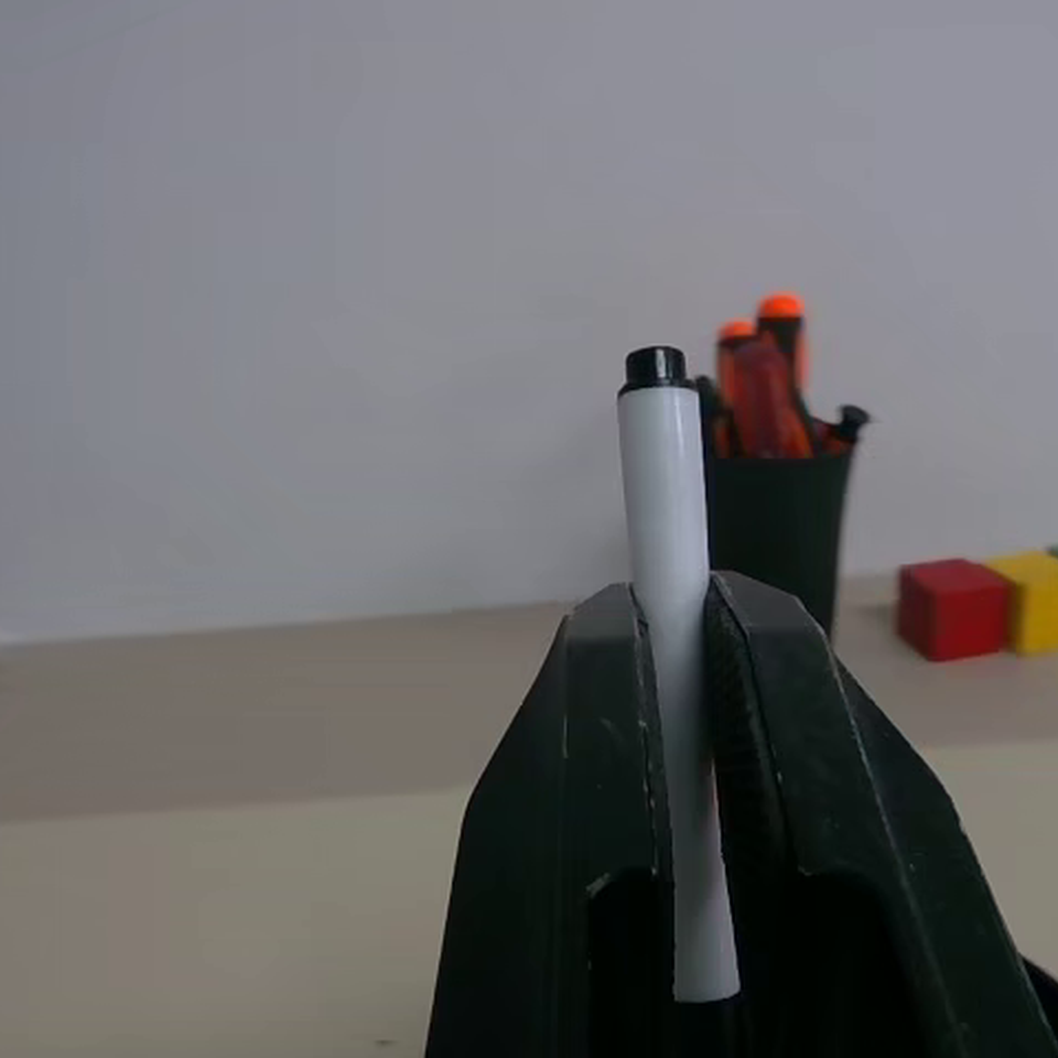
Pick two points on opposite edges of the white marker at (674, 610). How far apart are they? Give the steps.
Actual size ≈ 7.1 cm
Endpoints: (654, 348), (704, 1001)
Size in pixels = √((704 - 654)² + (1001 - 348)²) = 655 px
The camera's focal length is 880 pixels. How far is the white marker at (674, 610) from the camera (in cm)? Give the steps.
Depth = focal length × actual size / size in pixels = 880 × 7.1 / 655 = 9.5 cm
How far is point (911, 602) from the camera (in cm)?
48.5
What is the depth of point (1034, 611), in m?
0.47
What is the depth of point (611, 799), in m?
0.06
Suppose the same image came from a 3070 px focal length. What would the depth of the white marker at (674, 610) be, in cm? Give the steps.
Depth = focal length × actual size / size in pixels = 3070 × 7.1 / 655 = 33.3 cm
